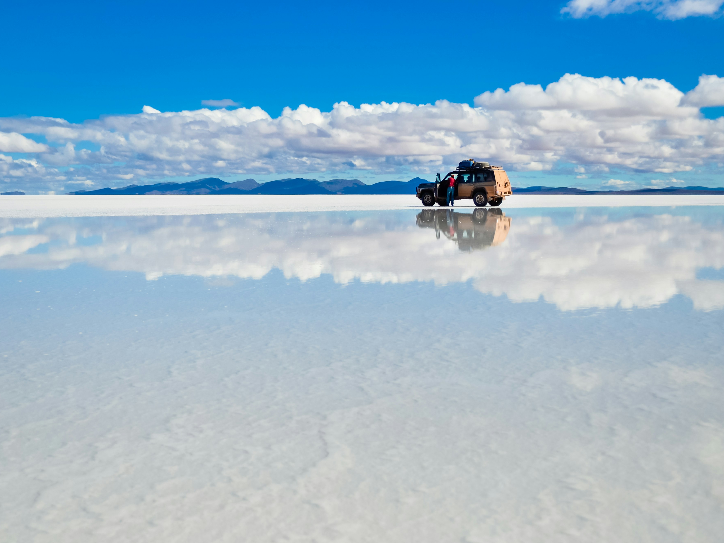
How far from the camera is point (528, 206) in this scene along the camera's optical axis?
43.5 meters

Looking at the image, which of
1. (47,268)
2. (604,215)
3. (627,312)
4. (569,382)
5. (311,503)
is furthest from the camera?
(604,215)

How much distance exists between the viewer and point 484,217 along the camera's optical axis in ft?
86.2

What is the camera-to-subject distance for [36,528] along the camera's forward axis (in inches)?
104

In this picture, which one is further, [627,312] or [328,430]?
[627,312]

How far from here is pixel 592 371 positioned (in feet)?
15.7

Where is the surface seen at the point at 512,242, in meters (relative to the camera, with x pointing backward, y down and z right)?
(-14.84, -0.67, 3.52)

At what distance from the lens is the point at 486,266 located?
1064 centimetres

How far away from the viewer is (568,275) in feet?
31.2

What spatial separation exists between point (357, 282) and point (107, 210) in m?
31.2

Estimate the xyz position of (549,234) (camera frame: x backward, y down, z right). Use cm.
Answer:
(-1797, -106, 529)

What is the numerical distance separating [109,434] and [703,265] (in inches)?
402

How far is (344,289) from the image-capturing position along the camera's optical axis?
8536 millimetres

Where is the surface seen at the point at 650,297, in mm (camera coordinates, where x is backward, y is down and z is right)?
(-7862, 315, 3557)

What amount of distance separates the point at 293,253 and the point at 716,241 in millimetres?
10484

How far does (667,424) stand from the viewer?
373cm

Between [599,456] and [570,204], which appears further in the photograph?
[570,204]

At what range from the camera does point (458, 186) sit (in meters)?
34.2

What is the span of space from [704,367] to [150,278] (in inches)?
293

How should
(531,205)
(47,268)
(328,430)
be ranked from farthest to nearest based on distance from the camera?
(531,205), (47,268), (328,430)

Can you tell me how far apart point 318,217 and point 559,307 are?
71.4 feet

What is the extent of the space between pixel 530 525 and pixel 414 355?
2683mm

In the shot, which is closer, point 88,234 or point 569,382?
point 569,382
